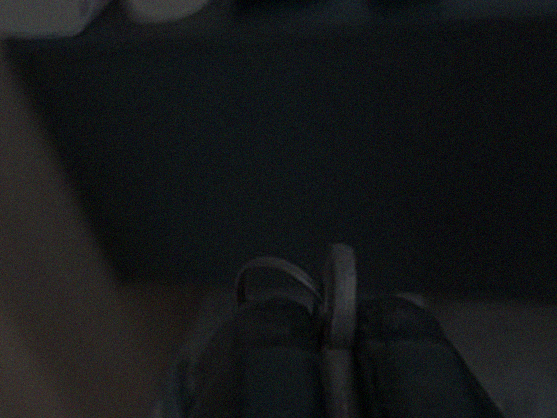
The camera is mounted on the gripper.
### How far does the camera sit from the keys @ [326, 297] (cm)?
9.0 centimetres.

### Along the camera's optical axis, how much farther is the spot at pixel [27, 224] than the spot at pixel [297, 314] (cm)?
70.1 centimetres.

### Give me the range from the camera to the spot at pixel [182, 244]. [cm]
87.3 centimetres.

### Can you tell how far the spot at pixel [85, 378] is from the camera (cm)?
87.7 centimetres.

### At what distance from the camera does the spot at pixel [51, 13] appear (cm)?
71.8 centimetres.

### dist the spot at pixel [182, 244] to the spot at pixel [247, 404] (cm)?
81.6 centimetres.

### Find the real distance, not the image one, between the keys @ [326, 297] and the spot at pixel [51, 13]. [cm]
69.7 centimetres.

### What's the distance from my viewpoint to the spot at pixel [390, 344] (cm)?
7.7 centimetres.

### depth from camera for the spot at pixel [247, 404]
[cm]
6.5 centimetres.

